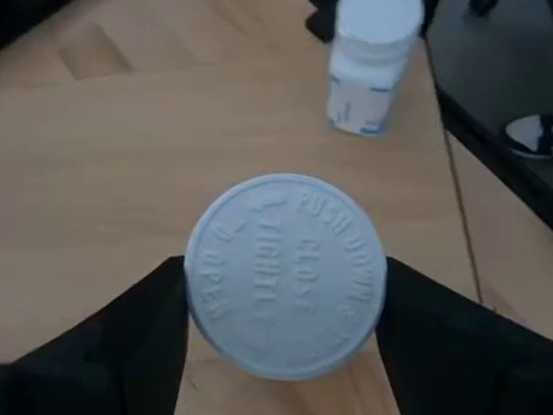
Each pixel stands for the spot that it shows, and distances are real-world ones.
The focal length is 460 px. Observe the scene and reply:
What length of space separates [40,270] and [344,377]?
0.203m

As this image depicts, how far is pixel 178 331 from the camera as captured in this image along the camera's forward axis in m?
0.087

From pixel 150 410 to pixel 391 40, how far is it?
192 mm

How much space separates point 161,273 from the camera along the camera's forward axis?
93 millimetres

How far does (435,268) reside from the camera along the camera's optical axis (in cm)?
26.2

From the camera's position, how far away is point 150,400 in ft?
0.232

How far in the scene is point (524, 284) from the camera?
0.985 ft

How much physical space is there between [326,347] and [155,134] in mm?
237

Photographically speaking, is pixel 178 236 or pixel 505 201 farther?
pixel 505 201

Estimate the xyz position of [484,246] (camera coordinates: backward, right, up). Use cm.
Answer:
(-30.9, 13.6, -2.5)

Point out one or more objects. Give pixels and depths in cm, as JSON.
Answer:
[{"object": "white cap", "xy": [287, 274], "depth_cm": 9.7}]

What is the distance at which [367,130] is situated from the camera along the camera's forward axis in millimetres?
283

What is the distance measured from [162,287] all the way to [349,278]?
1.51 inches

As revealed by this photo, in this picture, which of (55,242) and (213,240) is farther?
(55,242)

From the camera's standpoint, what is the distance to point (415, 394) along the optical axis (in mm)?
86

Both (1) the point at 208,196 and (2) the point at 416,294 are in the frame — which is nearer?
(2) the point at 416,294

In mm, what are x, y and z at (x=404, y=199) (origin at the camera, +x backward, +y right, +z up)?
(-276, 75, 5)

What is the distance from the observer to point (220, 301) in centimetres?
9.7
